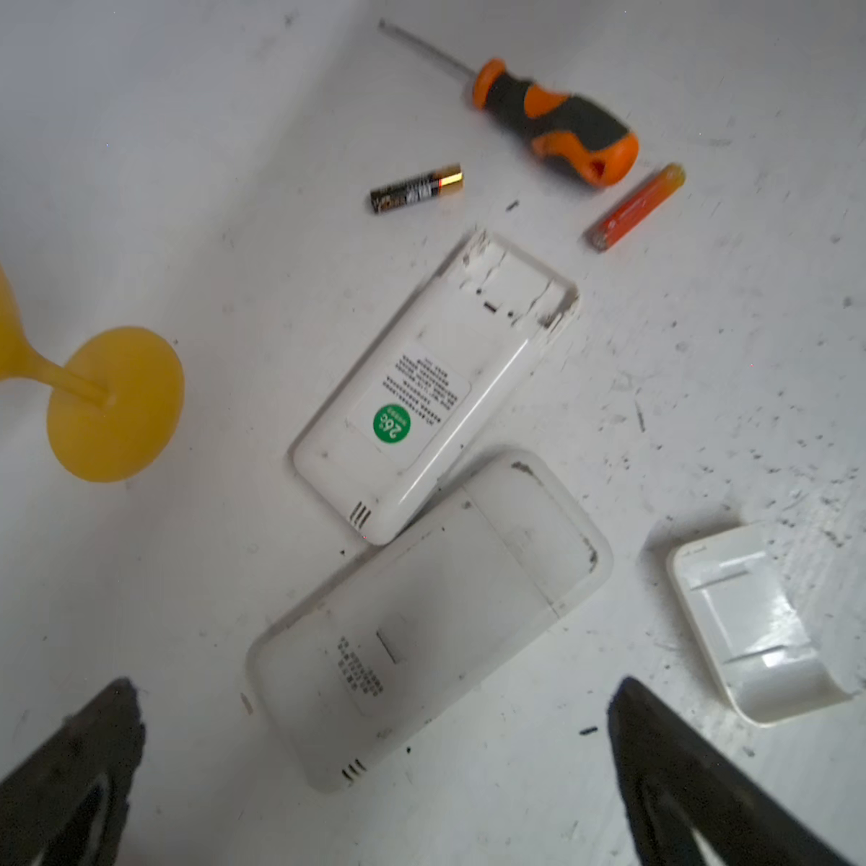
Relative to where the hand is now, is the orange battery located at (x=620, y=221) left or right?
right
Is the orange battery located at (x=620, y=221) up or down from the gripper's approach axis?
up
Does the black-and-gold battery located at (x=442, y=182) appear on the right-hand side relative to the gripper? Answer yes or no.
yes
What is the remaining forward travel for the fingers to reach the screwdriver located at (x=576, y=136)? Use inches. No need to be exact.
about 6 in
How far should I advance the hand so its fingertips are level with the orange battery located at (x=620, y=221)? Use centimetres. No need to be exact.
about 15 cm
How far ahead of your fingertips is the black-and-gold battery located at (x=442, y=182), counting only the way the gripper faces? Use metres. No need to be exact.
about 0.18 m
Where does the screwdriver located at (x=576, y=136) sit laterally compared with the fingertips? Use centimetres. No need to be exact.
right: 9 cm
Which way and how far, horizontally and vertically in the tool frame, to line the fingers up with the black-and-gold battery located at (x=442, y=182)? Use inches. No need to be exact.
right: 1 in and up: 3 in
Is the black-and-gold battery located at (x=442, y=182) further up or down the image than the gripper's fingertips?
up
